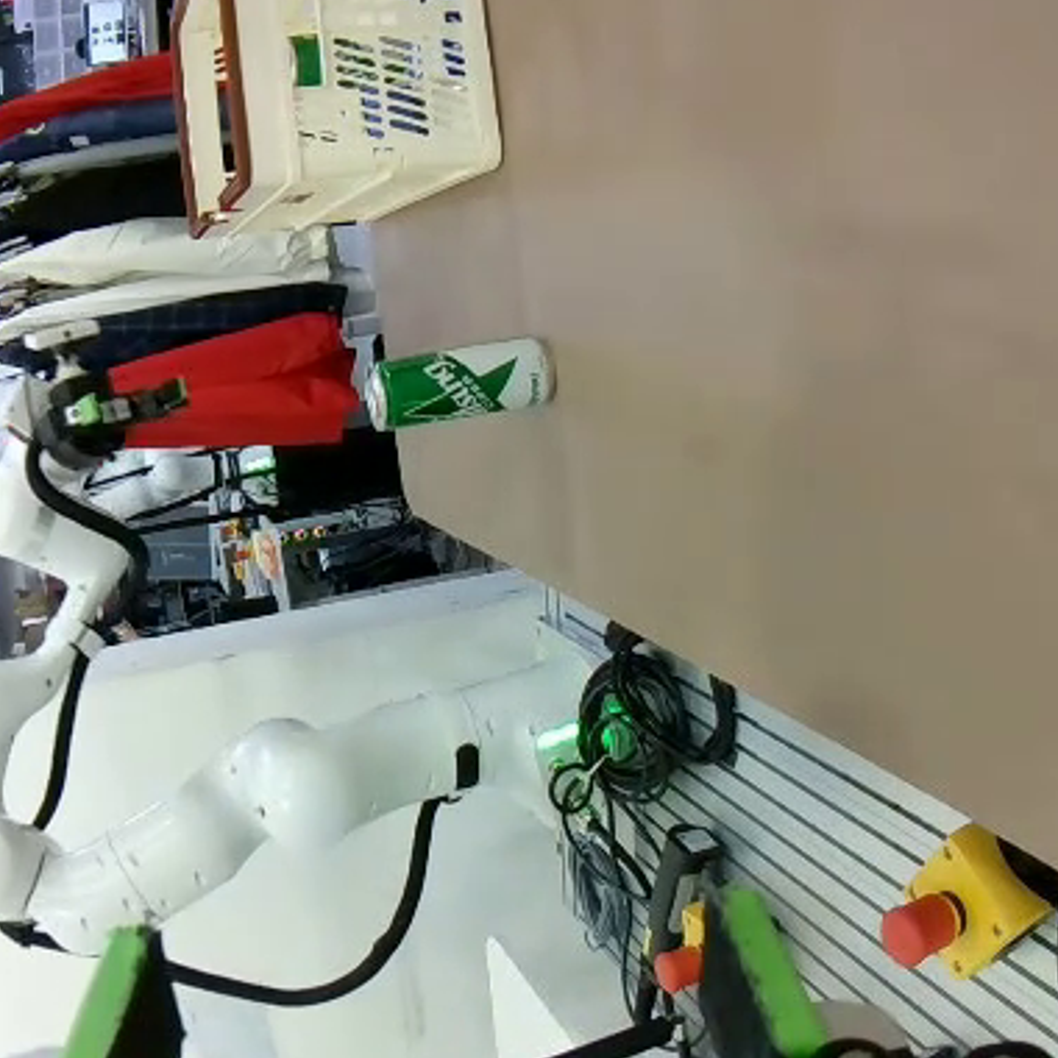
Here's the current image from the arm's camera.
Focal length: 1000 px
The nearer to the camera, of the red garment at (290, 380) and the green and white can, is the green and white can.
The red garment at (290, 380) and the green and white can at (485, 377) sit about 1385 millimetres from each other.
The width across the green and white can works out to 51 millimetres.
